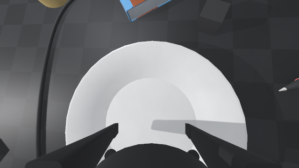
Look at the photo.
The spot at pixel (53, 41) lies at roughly 20.0 cm from the camera.
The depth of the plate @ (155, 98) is 15.7 cm.
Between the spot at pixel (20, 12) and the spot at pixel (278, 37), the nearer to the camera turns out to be the spot at pixel (278, 37).
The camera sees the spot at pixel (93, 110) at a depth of 15.9 cm.
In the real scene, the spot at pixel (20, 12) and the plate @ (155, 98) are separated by 30.7 cm, point to point.
